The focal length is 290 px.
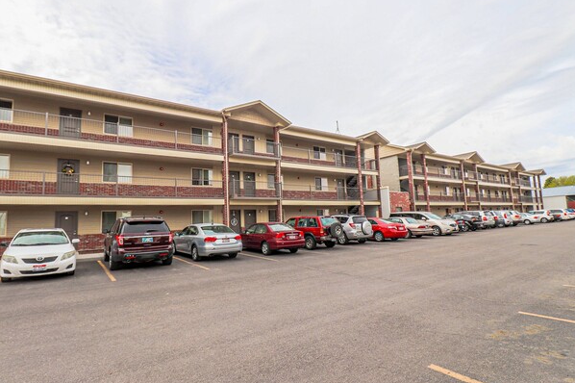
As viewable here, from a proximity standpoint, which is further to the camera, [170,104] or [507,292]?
[170,104]

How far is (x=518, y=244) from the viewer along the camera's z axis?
14886 mm

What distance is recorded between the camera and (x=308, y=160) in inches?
983

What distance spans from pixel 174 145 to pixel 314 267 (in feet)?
44.3

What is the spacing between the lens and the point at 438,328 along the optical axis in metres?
4.41

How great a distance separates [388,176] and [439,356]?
33467 millimetres

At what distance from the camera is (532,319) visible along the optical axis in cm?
477

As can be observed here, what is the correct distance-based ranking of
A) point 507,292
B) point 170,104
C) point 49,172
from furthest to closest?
point 170,104, point 49,172, point 507,292

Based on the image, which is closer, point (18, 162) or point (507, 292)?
point (507, 292)

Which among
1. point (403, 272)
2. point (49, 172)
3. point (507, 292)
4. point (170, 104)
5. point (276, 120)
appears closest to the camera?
point (507, 292)

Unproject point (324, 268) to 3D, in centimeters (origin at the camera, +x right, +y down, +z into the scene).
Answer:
(124, 259, 990)

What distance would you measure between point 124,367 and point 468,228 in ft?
98.1

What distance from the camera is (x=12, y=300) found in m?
6.36

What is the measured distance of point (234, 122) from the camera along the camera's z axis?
70.6ft

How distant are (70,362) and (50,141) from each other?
15.3 metres

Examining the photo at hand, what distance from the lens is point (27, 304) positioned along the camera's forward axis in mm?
6028

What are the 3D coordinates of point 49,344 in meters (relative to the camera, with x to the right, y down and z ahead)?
(-3.37, 2.16, 4.04)

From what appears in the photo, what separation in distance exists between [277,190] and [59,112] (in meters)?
14.0

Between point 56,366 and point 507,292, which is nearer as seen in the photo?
point 56,366

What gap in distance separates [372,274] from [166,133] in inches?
650

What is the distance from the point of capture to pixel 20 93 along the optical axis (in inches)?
590

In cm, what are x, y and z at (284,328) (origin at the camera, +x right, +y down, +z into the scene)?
(-5, 212, 449)

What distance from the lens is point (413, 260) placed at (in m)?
11.0
